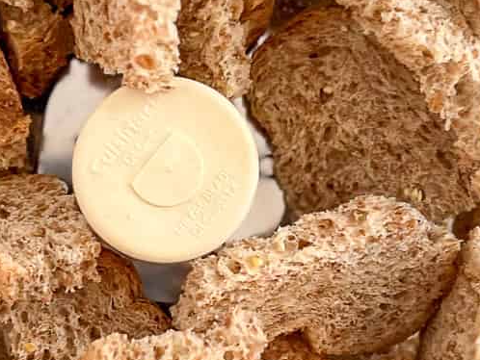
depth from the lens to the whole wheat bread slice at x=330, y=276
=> Around 405 millimeters
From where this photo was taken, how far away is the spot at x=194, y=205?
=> Around 414 millimeters
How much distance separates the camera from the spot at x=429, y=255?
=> Around 408 millimeters
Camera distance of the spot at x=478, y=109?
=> Around 402 millimeters
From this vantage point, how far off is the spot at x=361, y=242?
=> Around 396 millimeters
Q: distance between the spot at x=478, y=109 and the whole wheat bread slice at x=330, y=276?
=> Around 51 millimeters
